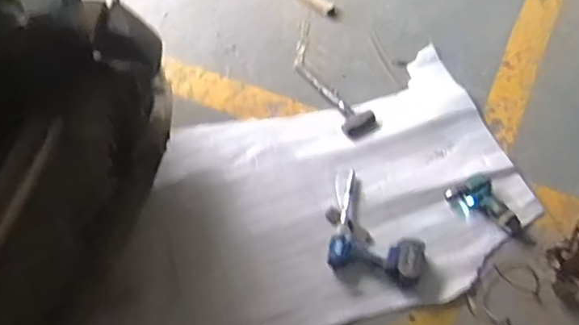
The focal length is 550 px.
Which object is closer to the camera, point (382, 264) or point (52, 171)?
point (52, 171)

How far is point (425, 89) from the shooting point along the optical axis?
1789mm

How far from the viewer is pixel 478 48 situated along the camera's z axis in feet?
6.17

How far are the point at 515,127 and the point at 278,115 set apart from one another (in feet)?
2.48

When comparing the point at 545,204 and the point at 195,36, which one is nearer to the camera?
the point at 545,204

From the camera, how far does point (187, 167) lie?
1.72 m

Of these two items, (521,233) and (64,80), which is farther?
(521,233)

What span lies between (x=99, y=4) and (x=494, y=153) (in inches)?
46.77

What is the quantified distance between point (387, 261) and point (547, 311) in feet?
1.41

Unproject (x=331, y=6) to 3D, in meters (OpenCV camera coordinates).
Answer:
(0.151, -0.563, 1.982)

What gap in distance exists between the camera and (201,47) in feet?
6.57

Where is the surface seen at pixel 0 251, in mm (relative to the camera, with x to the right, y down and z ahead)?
(-564, 174, 1086)

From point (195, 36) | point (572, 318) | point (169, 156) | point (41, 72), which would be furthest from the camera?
point (195, 36)

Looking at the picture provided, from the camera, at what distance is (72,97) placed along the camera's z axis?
42.80 inches

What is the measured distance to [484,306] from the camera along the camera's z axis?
4.841 ft

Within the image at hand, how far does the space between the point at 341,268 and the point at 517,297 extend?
0.47m

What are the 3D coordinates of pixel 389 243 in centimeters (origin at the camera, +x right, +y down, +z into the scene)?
(28.6, 23.3, 156.6)

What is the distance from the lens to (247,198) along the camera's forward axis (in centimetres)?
167.1

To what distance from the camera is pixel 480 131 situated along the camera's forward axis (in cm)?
168.7

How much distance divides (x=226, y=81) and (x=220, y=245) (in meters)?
0.59

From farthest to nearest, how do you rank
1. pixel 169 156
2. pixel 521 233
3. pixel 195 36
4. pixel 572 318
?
pixel 195 36, pixel 169 156, pixel 521 233, pixel 572 318

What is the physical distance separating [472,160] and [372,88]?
0.40 m

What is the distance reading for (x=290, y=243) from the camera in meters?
1.61
